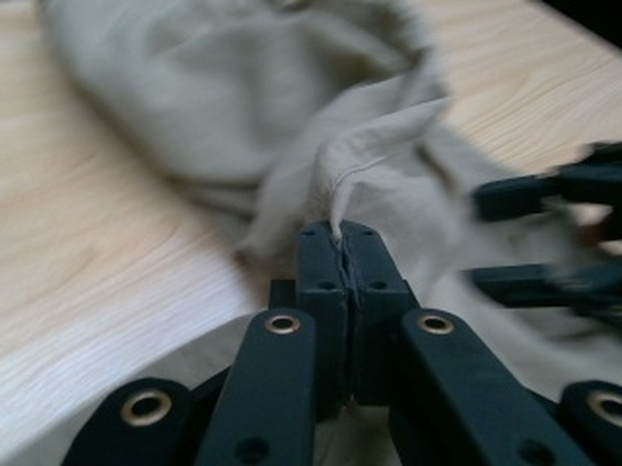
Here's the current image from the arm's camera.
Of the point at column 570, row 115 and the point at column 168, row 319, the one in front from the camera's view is the point at column 168, row 319.
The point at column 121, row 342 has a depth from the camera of 17.3 cm.
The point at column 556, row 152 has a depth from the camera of 32.8 cm.
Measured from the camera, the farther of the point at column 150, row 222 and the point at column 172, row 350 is the point at column 150, row 222.
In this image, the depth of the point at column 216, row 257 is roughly 20.8 cm.
